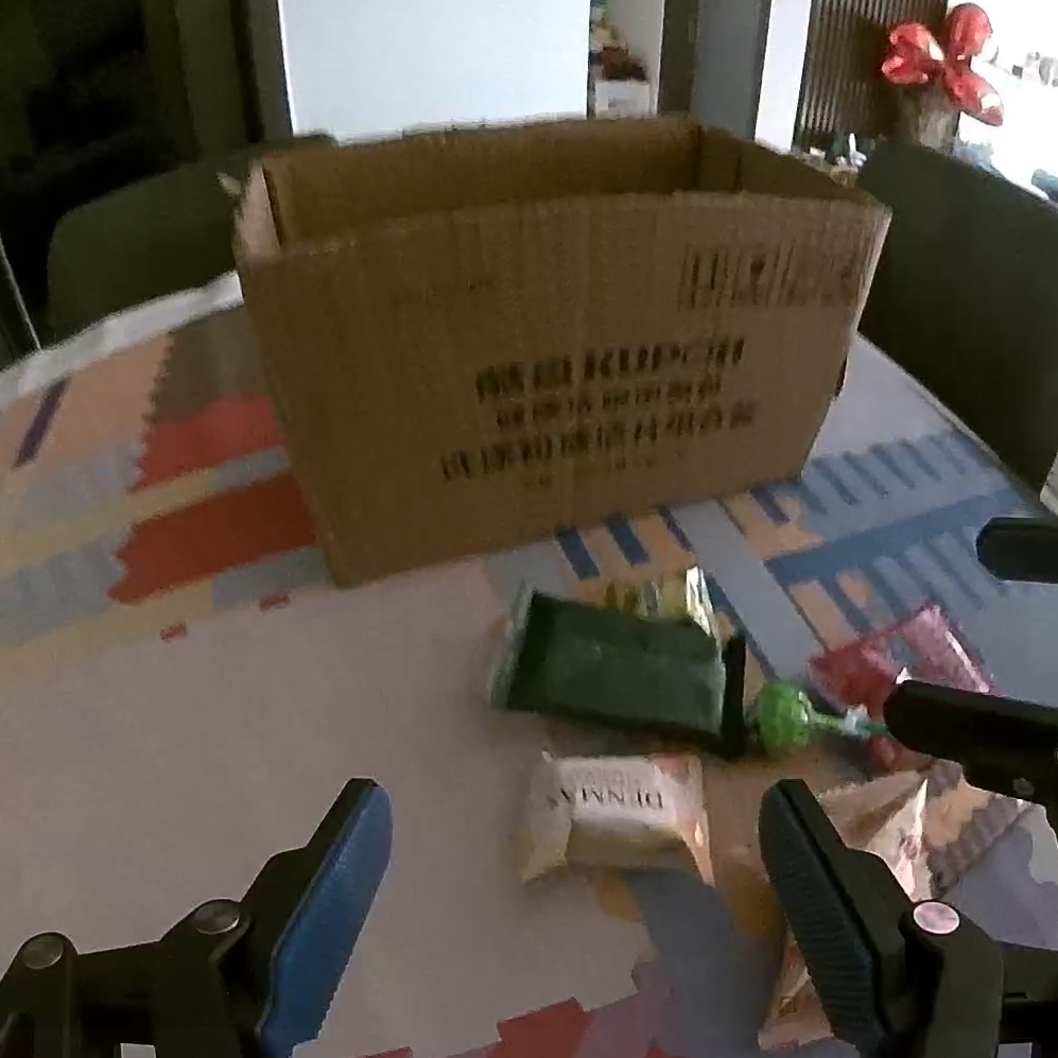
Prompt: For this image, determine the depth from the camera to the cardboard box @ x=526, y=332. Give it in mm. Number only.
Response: 195

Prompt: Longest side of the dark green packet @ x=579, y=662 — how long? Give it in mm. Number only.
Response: 85

